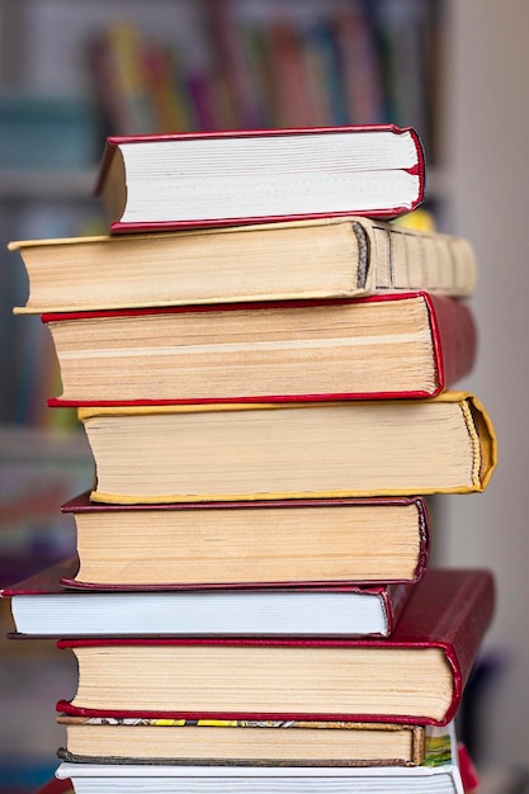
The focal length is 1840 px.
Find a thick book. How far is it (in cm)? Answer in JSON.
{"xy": [245, 266], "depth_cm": 67.4}
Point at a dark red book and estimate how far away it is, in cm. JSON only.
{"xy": [301, 669], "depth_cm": 67.8}
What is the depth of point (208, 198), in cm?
67.4
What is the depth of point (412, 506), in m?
0.670
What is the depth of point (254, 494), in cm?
68.2
